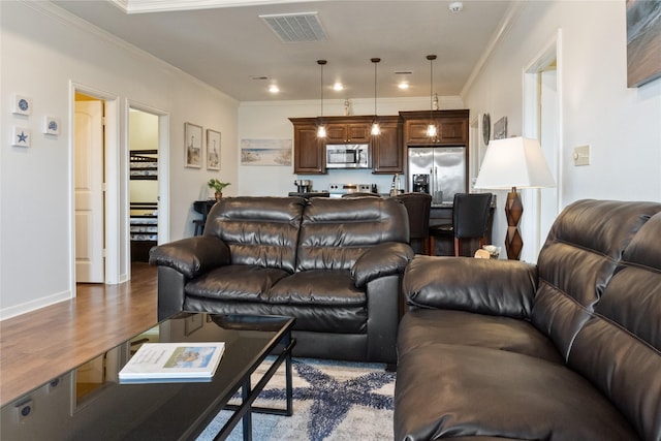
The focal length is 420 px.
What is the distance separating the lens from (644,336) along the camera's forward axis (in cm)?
101

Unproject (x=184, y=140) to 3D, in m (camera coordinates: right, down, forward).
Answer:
(-2.15, -1.17, 6.12)

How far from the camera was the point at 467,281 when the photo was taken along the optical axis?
185cm

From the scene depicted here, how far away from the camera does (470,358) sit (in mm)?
1205

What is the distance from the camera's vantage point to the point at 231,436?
1719 millimetres

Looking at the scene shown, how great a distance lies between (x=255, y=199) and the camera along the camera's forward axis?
328 centimetres

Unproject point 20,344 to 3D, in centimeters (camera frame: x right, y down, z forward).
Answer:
(-211, 84, 283)

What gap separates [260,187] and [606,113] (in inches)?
261

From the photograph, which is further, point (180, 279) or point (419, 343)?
point (180, 279)

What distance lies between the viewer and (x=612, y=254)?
4.43 ft

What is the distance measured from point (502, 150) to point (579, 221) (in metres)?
0.89

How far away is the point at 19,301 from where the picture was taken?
3.56m

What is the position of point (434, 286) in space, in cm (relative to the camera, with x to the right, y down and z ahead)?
(46, 30, 186)

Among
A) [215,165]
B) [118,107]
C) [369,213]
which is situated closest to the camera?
[369,213]

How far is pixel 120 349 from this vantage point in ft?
5.12

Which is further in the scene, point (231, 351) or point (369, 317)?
point (369, 317)

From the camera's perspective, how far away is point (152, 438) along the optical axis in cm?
97

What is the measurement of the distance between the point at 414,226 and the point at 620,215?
2.97 meters

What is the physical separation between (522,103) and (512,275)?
236cm

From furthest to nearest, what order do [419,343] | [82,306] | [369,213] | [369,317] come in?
[82,306] > [369,213] > [369,317] > [419,343]

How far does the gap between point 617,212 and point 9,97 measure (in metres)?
4.29

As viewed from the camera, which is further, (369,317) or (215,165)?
(215,165)

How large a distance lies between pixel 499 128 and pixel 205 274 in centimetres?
355
